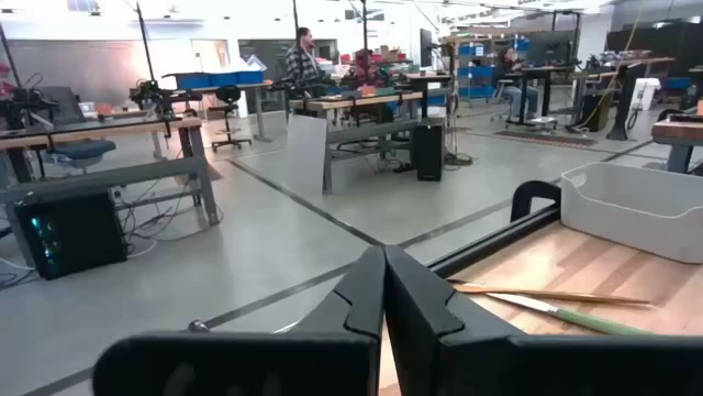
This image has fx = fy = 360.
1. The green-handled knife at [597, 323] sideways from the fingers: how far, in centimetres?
right 23.0
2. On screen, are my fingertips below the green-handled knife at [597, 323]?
no
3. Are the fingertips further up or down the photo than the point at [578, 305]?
up
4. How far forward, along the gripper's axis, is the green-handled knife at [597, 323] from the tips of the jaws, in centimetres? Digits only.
19.1
